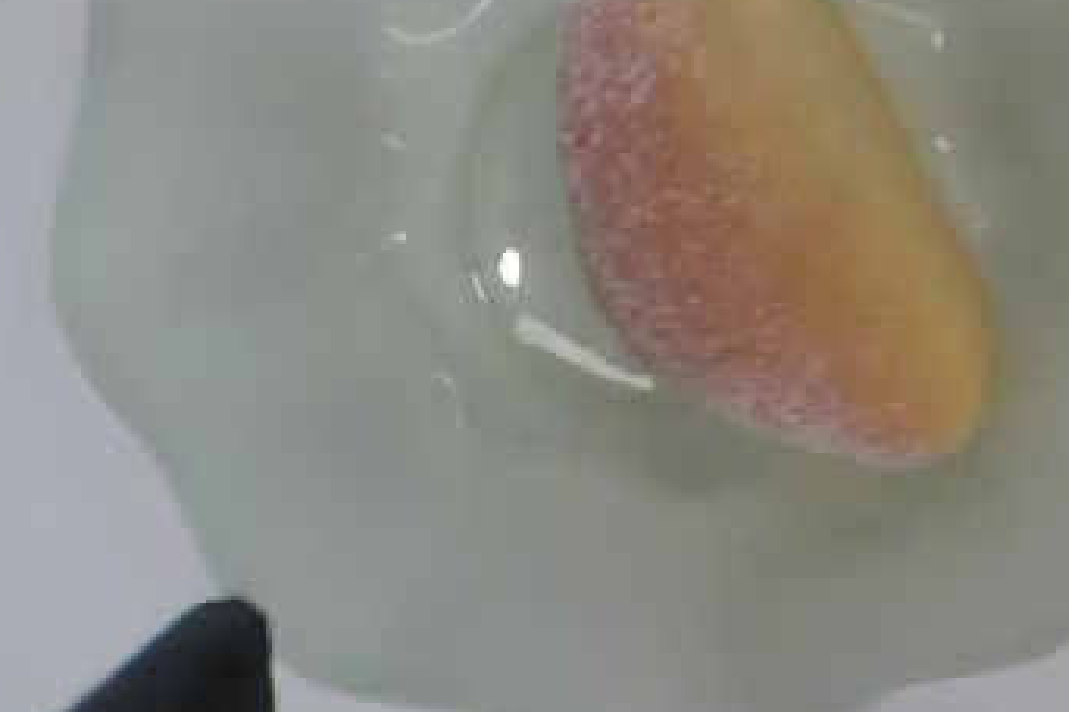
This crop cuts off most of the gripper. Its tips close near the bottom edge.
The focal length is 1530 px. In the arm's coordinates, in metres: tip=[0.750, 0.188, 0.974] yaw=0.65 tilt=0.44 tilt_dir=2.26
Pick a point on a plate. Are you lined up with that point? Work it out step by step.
Plate: at (282, 479)
Going straight down, the gripper lands at: (692, 525)
Gap right in the picture ≈ -0.078 m
Gap up in the picture ≈ 0.009 m
Picture right, in the arm's axes = (cos(yaw), sin(yaw)) = (cos(0.65), sin(0.65)) = (0.796, 0.605)
Picture up, in the arm's axes = (-sin(yaw), cos(yaw)) = (-0.605, 0.796)
Move = gap right × picture right + gap up × picture up = -0.078 × (0.796, 0.605) + 0.009 × (-0.605, 0.796) = (-0.068, -0.040) m
Goal = tip + move = (0.750, 0.188) + (-0.068, -0.040) = (0.682, 0.148) m
Distance to move = √((-0.068)² + (-0.040)²) = 0.079 m
Lined up (within 0.02 m)? 0.079 ≥ 0.02, so no
